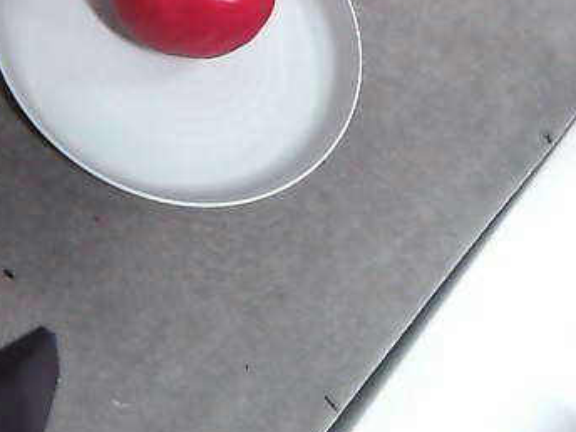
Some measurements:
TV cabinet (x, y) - Not in the image.
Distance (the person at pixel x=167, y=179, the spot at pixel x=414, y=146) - Not in frame.
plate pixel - x=195, y=129
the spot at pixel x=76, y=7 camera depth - 36.9 cm.
